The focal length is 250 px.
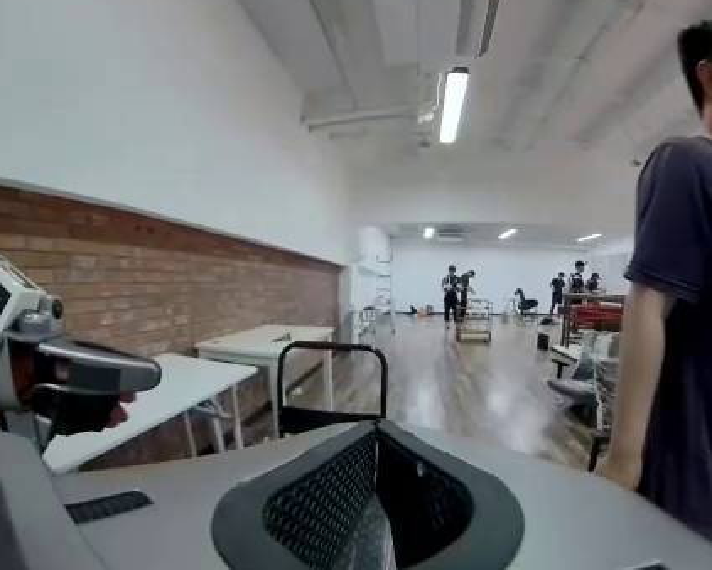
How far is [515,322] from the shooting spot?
16.217 feet

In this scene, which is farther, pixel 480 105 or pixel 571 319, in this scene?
pixel 571 319

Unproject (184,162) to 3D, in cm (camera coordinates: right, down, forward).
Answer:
(-87.7, -63.0, 112.9)

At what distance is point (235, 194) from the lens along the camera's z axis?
60.43 inches

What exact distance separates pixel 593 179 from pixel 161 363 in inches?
221.87

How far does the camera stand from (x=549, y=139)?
308.2cm

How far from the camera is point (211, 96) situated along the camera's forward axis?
122.9 centimetres

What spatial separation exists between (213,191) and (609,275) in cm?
646.6

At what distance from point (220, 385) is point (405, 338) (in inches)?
182.18

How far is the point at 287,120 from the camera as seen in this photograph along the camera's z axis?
2103 mm

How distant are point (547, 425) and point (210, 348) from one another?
95.91 inches

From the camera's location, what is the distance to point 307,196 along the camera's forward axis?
2.587 meters

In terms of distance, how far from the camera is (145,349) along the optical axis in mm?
1043

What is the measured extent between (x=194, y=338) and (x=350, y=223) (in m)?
3.150

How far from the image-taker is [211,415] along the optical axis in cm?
103.7

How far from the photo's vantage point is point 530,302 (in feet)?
15.472

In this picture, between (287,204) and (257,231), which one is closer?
(257,231)

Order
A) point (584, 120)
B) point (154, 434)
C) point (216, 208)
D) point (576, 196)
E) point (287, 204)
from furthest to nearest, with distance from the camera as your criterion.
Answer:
point (576, 196) → point (584, 120) → point (287, 204) → point (216, 208) → point (154, 434)

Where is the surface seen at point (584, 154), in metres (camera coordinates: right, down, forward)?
(3.765, -2.285, 3.105)

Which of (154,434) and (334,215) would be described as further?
(334,215)

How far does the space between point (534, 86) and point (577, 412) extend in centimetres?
347.9

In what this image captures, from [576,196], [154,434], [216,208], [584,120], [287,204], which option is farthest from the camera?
[576,196]

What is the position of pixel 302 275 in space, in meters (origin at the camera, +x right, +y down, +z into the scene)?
(-0.594, -0.106, 2.837)
